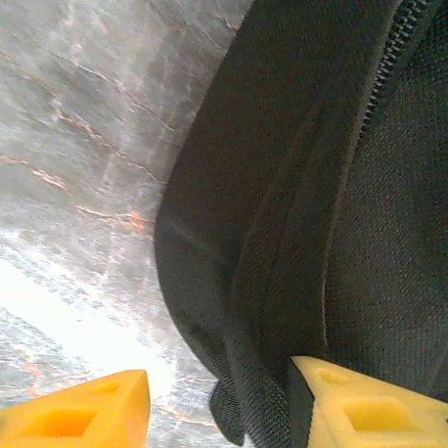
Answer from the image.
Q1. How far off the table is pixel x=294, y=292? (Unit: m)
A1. It's 0.103 meters up.

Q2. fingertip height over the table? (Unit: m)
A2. I'd estimate 0.107 meters.

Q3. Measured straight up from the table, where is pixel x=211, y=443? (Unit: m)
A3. It's 0.000 meters up.

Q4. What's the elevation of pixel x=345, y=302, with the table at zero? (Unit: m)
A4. Its height is 0.101 meters.

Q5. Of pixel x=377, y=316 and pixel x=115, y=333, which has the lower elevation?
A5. Pixel x=115, y=333 is lower.

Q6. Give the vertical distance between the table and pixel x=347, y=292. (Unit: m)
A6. It's 0.100 meters up.

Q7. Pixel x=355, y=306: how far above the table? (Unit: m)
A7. It's 0.102 meters up.

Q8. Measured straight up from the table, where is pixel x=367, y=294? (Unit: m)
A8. It's 0.102 meters up.

